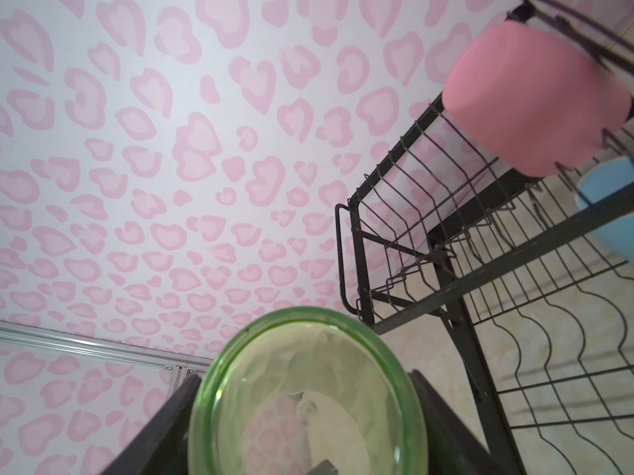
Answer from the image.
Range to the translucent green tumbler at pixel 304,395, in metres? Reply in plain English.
The translucent green tumbler at pixel 304,395 has a depth from the camera of 0.08 metres.

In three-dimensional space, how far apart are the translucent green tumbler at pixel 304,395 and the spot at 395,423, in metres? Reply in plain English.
The distance of the translucent green tumbler at pixel 304,395 from the spot at 395,423 is about 0.03 metres.

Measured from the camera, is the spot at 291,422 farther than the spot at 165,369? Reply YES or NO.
NO

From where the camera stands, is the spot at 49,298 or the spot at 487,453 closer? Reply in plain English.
In the comparison between the spot at 49,298 and the spot at 487,453, the closer to the camera is the spot at 487,453.

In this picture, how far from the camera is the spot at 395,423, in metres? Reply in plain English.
The spot at 395,423 appears at a camera distance of 0.07 metres.

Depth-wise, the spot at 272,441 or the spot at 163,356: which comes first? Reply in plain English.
Between the spot at 272,441 and the spot at 163,356, the one closer to the camera is the spot at 272,441.

